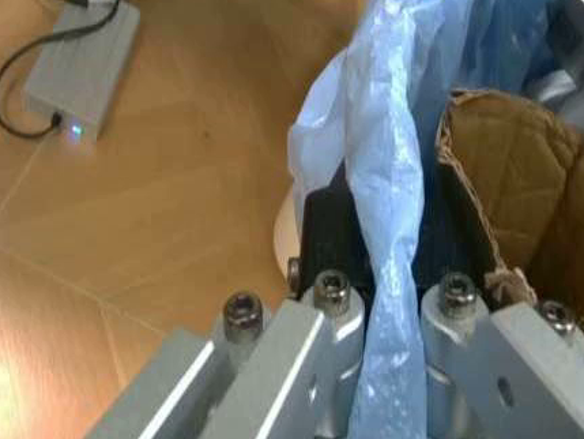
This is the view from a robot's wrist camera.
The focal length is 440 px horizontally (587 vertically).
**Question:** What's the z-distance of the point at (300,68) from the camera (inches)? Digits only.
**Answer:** 48

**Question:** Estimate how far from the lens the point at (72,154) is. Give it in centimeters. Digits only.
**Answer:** 90

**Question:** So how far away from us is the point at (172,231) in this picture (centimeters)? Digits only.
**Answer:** 94

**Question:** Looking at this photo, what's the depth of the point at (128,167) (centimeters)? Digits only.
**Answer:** 94

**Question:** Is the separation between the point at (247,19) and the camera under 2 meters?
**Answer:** yes

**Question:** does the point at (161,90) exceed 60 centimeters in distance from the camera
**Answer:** yes

